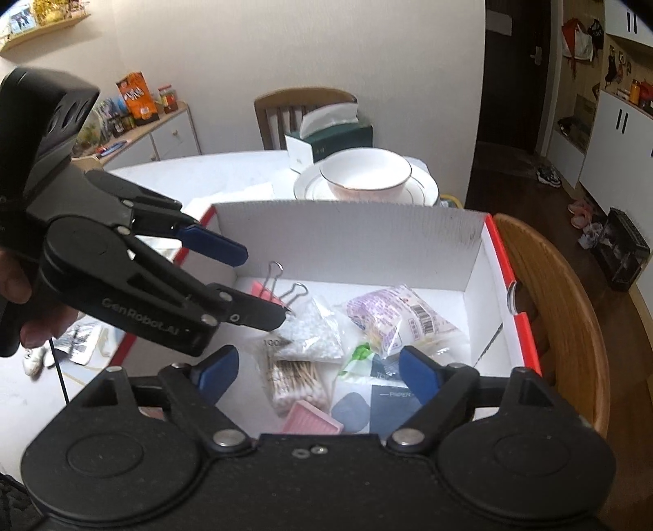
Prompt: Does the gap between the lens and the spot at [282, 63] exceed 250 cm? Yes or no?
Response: no

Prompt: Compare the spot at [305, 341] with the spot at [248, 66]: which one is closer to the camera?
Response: the spot at [305, 341]

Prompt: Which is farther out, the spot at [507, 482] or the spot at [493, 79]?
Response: the spot at [493, 79]

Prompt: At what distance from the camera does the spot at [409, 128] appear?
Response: about 112.6 cm

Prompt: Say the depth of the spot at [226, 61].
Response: about 101.4 cm

